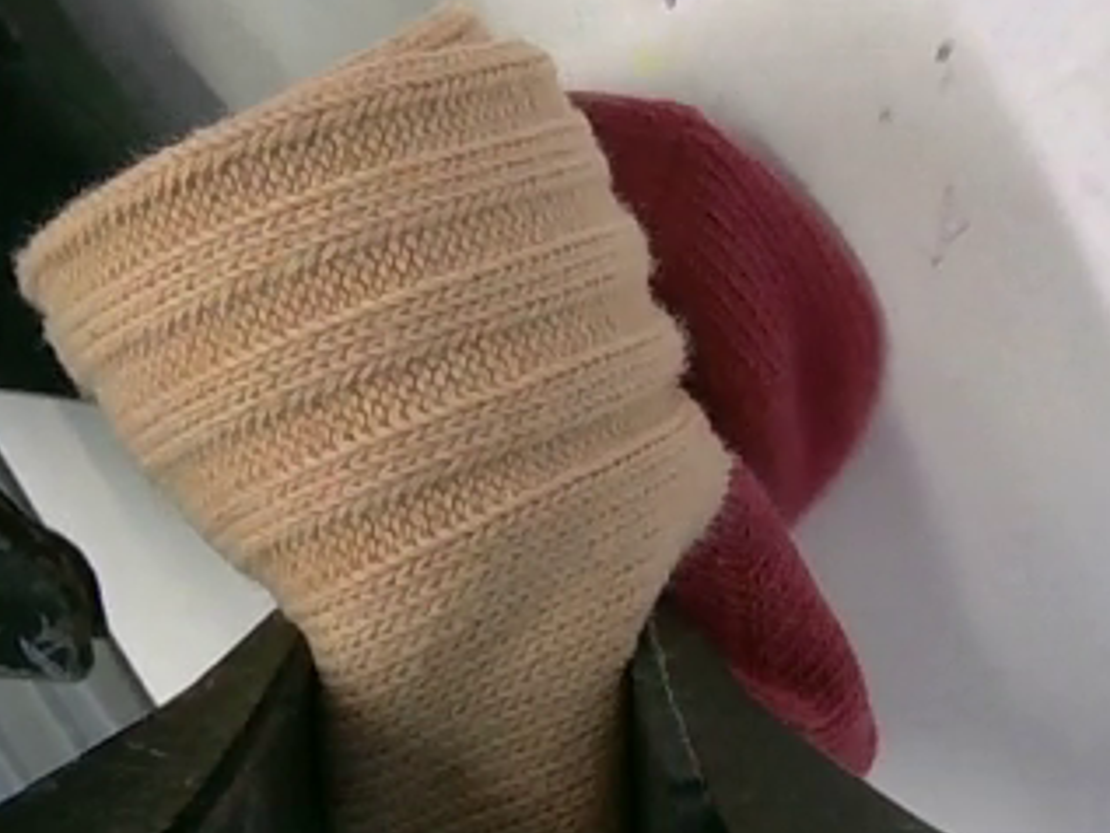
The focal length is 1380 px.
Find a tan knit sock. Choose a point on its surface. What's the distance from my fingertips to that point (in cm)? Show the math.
Where the fingertips would meet: at (486, 605), depth ≈ 14.9 cm
Tan knit sock: at (355, 316), depth ≈ 10.8 cm
Forward = object depth - fingertip depth = 10.8 - 14.9 = -4.1 cm
Right of the fingertips ≈ -0.9 cm
Down from the fingertips ≈ -2.8 cm
Distance = √(forward² + right² + down²) = √((-4.1)² + (-0.9)² + (-2.8)²) = 5.0 cm
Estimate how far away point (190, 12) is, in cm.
21.0
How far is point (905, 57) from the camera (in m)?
0.160
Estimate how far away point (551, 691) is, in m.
0.115
